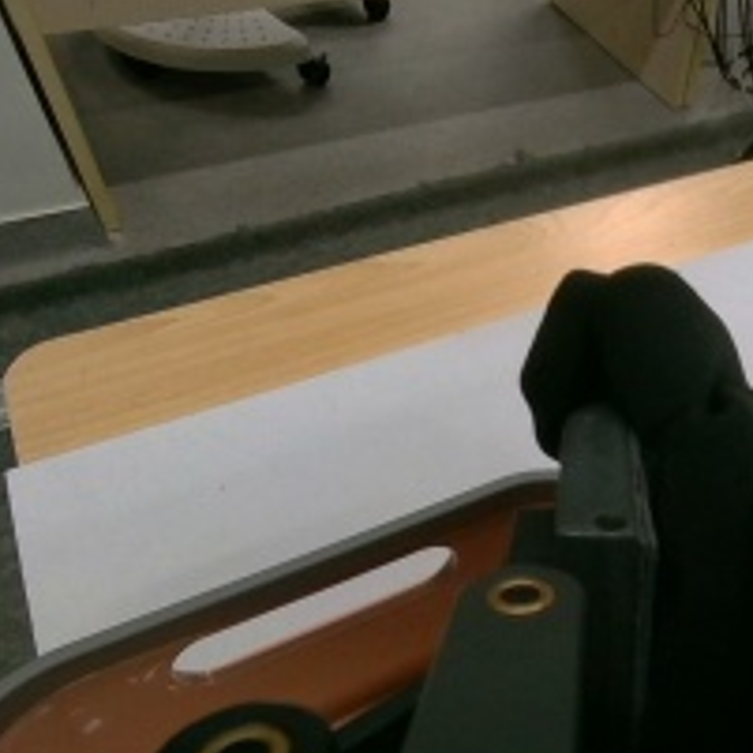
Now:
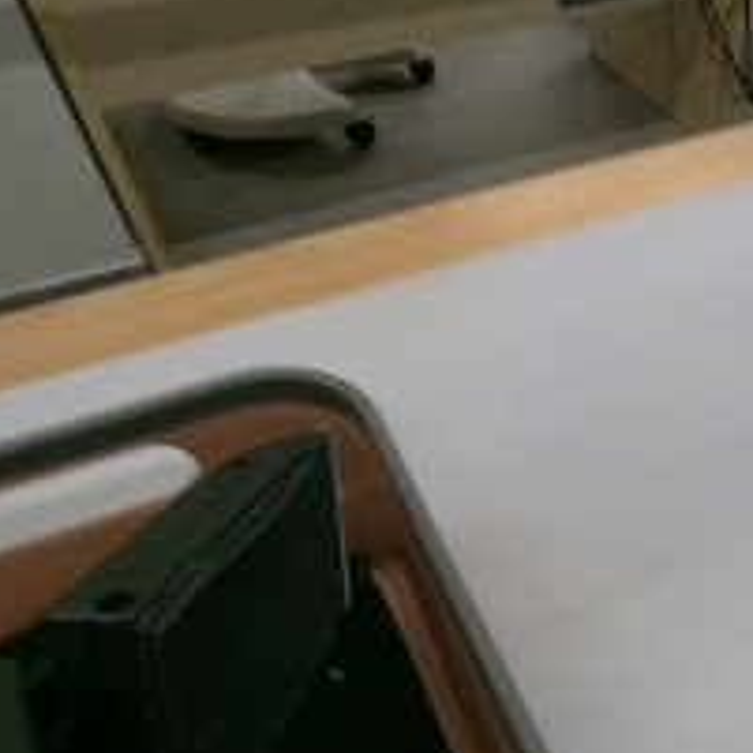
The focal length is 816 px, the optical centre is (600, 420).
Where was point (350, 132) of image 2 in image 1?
[303, 71]
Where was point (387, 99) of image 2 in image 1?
[339, 35]
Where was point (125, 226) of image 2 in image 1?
[70, 169]
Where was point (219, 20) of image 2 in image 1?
out of view
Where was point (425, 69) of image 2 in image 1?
[379, 5]
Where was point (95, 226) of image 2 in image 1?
[35, 164]
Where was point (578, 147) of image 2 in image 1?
[544, 105]
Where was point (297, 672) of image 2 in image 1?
on the gripper
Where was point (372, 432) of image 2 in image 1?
hidden
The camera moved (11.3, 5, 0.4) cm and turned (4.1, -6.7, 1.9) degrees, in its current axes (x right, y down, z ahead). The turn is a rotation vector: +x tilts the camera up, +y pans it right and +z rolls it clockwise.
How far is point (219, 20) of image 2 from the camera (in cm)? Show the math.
Same point in image 1: out of view, so can't triangulate
Depth by eye ~ 122.5 cm
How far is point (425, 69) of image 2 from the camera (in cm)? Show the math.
Same point in image 1: (379, 5)
Lens distortion: small
Corrected for the turn = (379, 5) rotated by (-4.1, 6.7, -1.9) degrees = (472, 91)
Parallax in x = 472 - 425 = 47 px
Pixels from centre = 472 - 600 = -128 px
Depth = (focal length * move right - pixels from centre * move ahead) / parallax = (816 * 11.3 - (-128) * 0.4) / 47 = (9220.8 - (-51.2)) / 47 = 9272 / 47 = 197.3 cm
